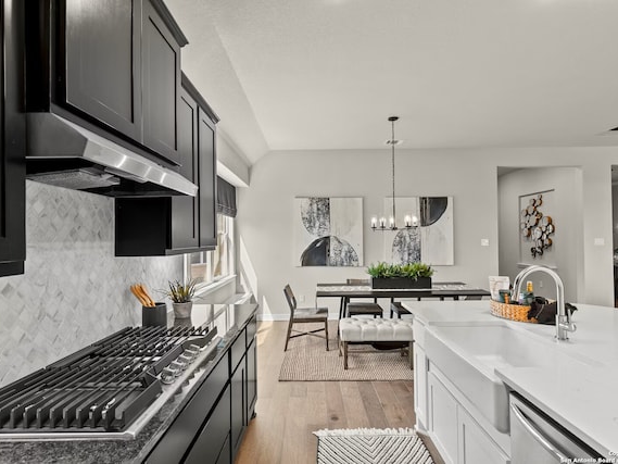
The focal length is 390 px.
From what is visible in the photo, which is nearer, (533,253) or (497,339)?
(497,339)

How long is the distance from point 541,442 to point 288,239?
5454 mm

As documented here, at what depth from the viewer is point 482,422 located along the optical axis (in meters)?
1.55

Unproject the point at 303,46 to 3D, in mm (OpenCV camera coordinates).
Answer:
(-41, -1396, 2912)

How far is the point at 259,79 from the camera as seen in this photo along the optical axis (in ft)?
11.6

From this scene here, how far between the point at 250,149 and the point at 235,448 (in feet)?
13.6

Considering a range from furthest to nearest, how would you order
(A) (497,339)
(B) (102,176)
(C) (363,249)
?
(C) (363,249)
(A) (497,339)
(B) (102,176)

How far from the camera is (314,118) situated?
186 inches

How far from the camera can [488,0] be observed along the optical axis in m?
2.37

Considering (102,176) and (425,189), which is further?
(425,189)

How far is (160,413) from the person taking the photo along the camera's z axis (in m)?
1.13

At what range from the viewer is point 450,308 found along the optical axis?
98.9 inches

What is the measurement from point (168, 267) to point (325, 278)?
3.67 m

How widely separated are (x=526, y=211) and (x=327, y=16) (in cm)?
702

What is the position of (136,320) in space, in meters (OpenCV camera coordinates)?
(-1.04, 0.53, 2.33)

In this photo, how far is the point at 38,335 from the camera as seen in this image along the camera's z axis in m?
1.48

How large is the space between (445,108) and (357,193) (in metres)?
2.29

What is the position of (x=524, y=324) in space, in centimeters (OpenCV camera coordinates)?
(110, 47, 199)

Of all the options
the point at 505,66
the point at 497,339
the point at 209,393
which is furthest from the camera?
the point at 505,66

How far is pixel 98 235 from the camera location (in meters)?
1.98

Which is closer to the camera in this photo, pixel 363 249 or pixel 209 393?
pixel 209 393

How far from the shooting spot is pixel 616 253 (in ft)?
31.6

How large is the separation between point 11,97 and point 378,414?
2.94 meters
